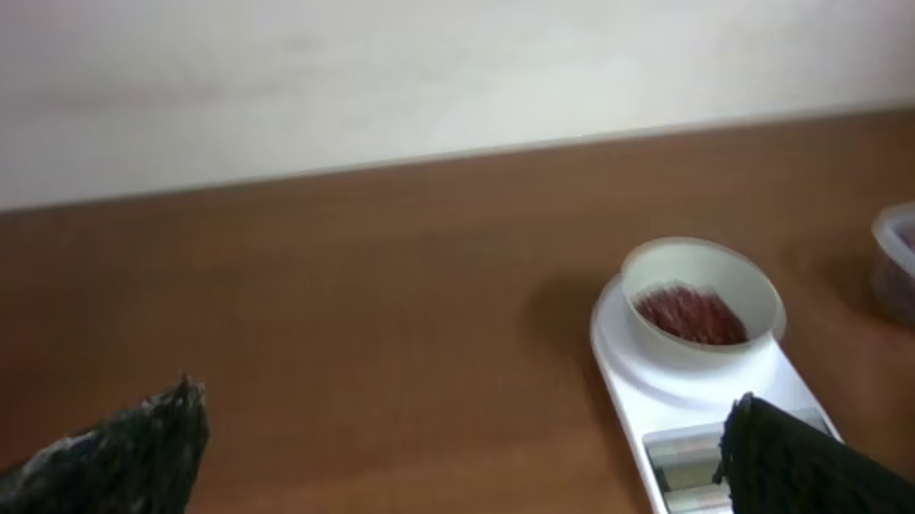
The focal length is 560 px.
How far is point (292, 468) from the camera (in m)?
0.415
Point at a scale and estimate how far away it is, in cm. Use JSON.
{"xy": [671, 397], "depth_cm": 42.3}
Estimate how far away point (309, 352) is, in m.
0.499
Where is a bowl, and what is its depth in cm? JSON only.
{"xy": [671, 262], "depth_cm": 48.1}
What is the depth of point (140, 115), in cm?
63.7
